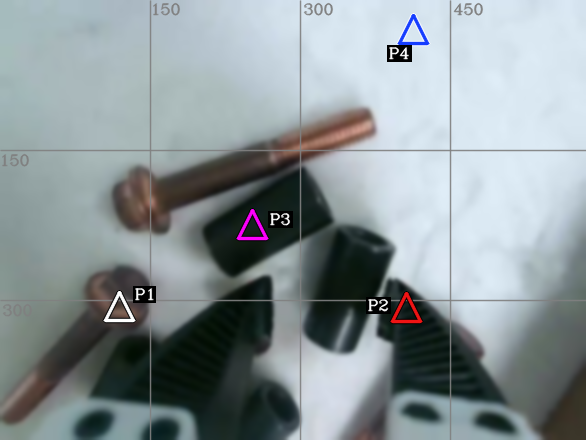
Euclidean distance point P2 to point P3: 0.046 m
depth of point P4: 0.112 m
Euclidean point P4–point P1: 0.113 m
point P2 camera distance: 0.109 m
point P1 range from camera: 0.121 m
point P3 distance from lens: 0.111 m
